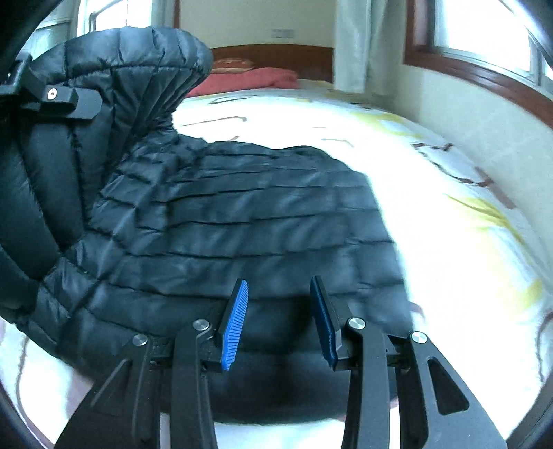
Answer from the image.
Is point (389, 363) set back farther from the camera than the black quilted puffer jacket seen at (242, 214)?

No

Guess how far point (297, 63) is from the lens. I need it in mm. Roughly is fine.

About 1362 mm from the camera.

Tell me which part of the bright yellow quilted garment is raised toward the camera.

The quilted garment is black, not yellow; its left part is raised

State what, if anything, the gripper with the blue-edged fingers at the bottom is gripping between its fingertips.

Nothing; its fingers are open

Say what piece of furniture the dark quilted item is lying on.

A bed

